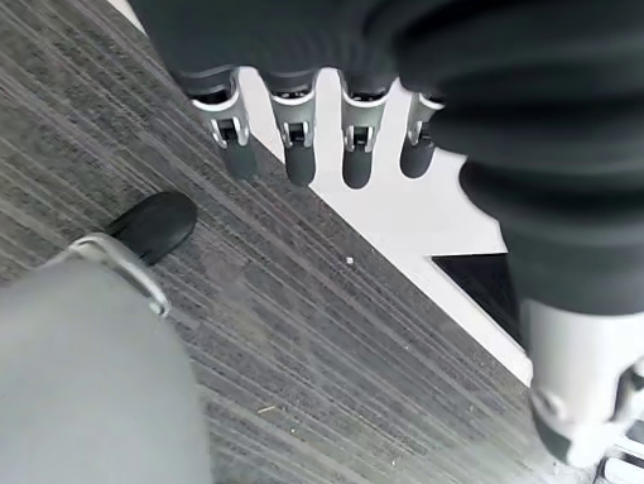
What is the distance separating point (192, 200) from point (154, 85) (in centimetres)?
14.8

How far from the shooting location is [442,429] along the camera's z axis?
2.327 feet

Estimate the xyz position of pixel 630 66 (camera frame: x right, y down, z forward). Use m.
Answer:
(0.034, -0.020, 0.043)

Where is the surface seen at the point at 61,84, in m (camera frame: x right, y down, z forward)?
(-0.302, -0.182, 0.512)

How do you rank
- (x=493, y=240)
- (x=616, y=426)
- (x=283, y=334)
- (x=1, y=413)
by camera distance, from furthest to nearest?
(x=283, y=334) → (x=493, y=240) → (x=1, y=413) → (x=616, y=426)

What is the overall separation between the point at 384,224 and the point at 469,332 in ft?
0.973

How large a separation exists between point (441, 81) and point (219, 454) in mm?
634

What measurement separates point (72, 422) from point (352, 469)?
24.22 inches

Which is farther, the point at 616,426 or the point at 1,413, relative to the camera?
the point at 1,413

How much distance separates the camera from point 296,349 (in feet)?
2.014

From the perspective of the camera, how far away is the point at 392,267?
672mm

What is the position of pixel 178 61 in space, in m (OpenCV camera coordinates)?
(-0.031, -0.039, 0.094)

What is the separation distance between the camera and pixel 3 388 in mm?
137

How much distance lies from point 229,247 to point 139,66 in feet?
0.814

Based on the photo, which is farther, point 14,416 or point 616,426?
point 14,416

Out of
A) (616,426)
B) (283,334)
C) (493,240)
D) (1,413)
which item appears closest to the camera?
(616,426)

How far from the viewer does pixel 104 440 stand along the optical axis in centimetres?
14.5

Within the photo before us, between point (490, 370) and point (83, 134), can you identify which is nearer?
point (83, 134)

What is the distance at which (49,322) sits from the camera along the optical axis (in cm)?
17.1

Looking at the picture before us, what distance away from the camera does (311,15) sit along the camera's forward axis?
68 millimetres

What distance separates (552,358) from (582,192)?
3.3 centimetres

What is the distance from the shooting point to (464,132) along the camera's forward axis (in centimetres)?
6.2

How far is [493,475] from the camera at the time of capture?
2.473 ft
